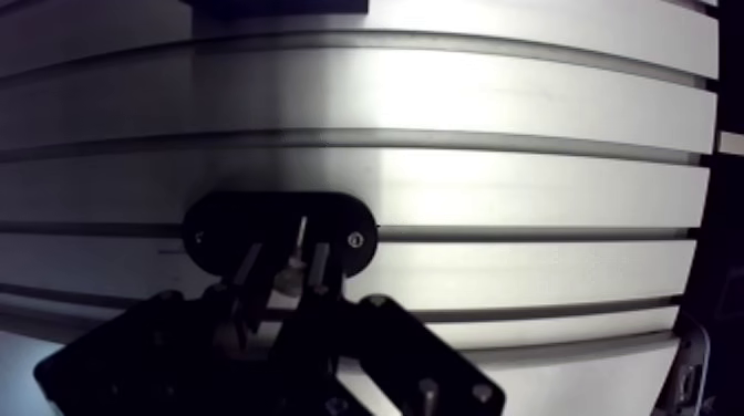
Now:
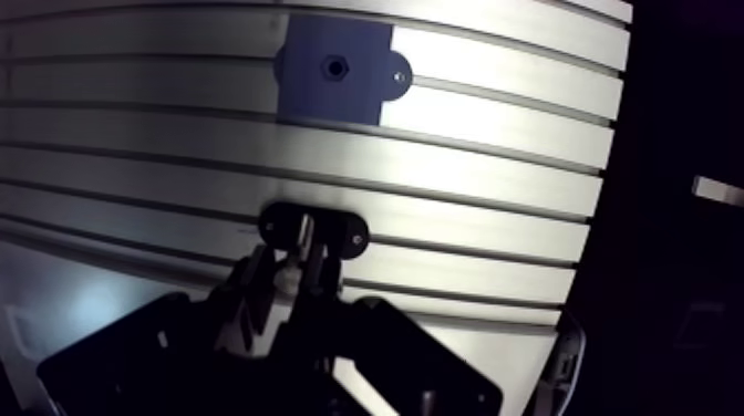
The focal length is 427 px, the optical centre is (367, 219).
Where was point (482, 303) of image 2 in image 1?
[570, 317]
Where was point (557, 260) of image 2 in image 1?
[666, 229]
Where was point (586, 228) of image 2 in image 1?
[704, 171]
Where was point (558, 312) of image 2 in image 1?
[674, 308]
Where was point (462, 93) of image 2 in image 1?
out of view
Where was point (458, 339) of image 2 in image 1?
[541, 376]
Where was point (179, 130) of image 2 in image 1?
[59, 100]
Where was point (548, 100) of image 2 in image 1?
out of view
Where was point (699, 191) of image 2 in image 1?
[716, 154]
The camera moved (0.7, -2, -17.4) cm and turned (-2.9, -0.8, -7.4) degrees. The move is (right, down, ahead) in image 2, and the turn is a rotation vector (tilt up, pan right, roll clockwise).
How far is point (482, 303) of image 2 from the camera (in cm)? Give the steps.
Same point in image 1: (570, 317)
Lens distortion: too large to triangulate
Depth by eye ≈ 42.0 cm
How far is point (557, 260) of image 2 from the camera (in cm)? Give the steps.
Same point in image 1: (666, 229)
Lens distortion: too large to triangulate
Depth by eye ≈ 40.6 cm
